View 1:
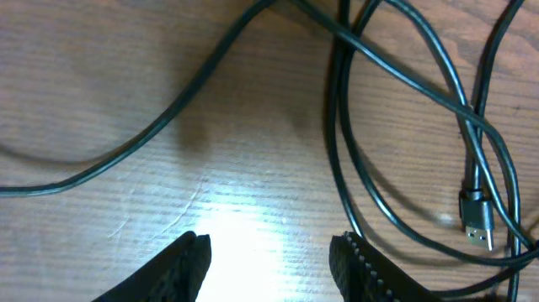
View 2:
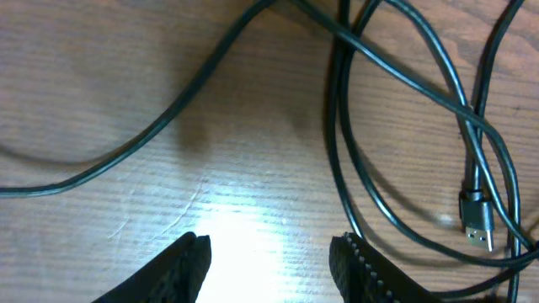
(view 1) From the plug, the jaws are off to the left as seen in the photo.
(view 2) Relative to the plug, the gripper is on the left.
